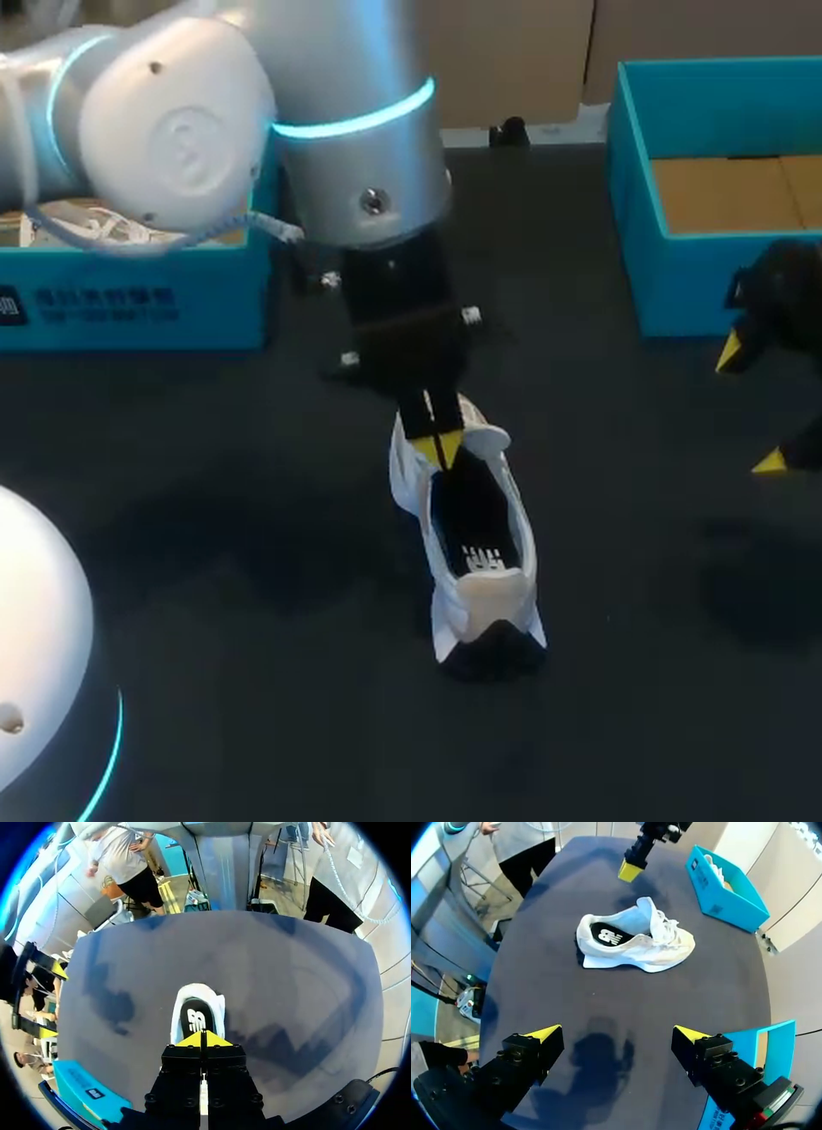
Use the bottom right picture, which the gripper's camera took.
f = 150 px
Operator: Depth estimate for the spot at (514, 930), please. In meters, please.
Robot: 0.378 meters.
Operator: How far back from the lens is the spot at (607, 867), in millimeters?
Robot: 497 millimeters.
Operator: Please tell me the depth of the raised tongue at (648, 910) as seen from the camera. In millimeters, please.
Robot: 266 millimeters.
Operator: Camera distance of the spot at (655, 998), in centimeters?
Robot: 34.7 centimeters.
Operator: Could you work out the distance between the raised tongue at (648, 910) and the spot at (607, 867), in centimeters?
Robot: 39.5 centimeters.
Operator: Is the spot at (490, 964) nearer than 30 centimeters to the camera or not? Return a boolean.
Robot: False
